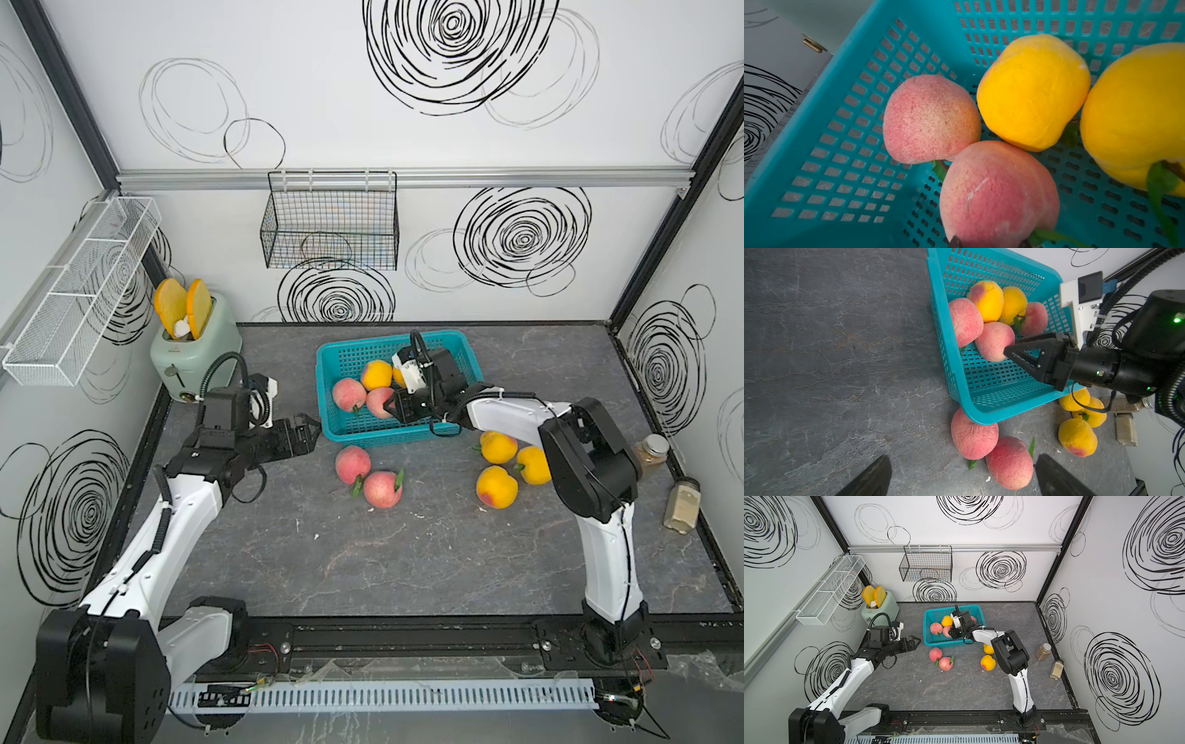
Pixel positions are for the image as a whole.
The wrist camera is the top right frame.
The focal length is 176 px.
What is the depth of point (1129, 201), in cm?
12.2
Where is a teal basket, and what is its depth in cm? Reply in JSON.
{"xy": [851, 51], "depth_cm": 13.4}
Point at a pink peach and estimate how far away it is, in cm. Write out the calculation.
Pixel: (995, 200)
Edge pixels: (959, 238), (1036, 160)
Span in pixels = √((1036 − 959)² + (238 − 160)²) = 110 px
True span ≈ 5.7 cm
Distance = focal length × true span ÷ span in pixels = 176 × 5.7 ÷ 110 = 9.1 cm
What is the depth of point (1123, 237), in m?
0.117
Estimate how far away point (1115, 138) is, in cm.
8.7
